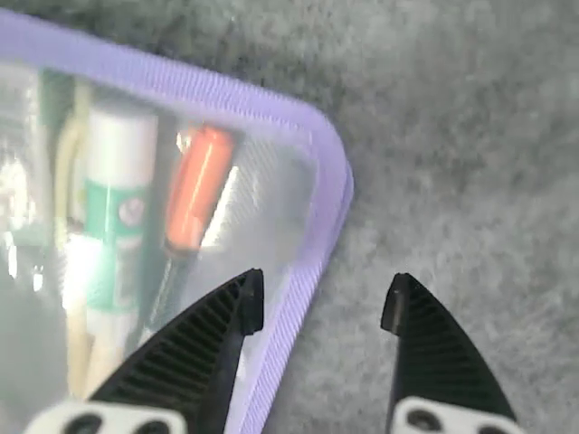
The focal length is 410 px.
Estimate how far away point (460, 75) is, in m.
0.13
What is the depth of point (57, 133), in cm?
14.0
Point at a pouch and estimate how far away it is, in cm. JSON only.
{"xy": [317, 236], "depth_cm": 15.8}
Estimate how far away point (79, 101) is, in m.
0.14
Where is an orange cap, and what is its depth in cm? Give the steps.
Location: (201, 182)
Endpoints: (173, 180), (219, 196)
Size in pixels = √((219 − 173)² + (196 − 180)²) = 49 px
Real size ≈ 1.7 cm
Depth = focal length × real size ÷ size in pixels = 410 × 1.7 ÷ 49 = 14.2 cm
